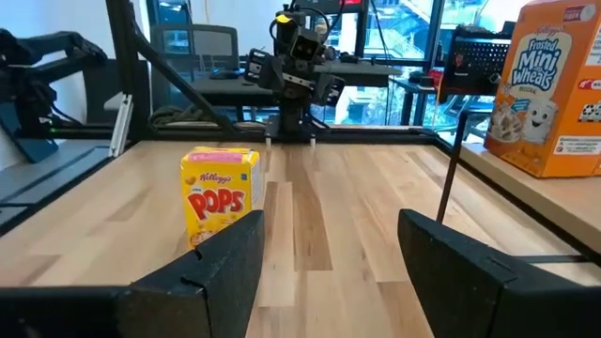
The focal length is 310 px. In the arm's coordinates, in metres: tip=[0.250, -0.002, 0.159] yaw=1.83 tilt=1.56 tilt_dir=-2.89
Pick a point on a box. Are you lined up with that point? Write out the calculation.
Box: at (543, 136)
Where the gripper would land if lowered vertically: below the picture
Gap right in the picture: about 0.162 m
Gap up in the picture: about 0.118 m
Picture right, in the arm's axes = (cos(yaw), sin(yaw)) = (cos(1.83), sin(1.83)) = (-0.256, 0.967)
Picture up, in the arm's axes = (-sin(yaw), cos(yaw)) = (-0.967, -0.256)
Move = gap right * picture right + gap up * picture up = 0.162 * (-0.256, 0.967) + 0.118 * (-0.967, -0.256) = (-0.156, 0.126) m
Goal = tip + move = (0.250, -0.002) + (-0.156, 0.126) = (0.094, 0.124) m
Length of the move = sqrt((-0.156)^2 + 0.126^2) = 0.201 m
Lined up (within 0.02 m)? 0.201 >= 0.02, so no
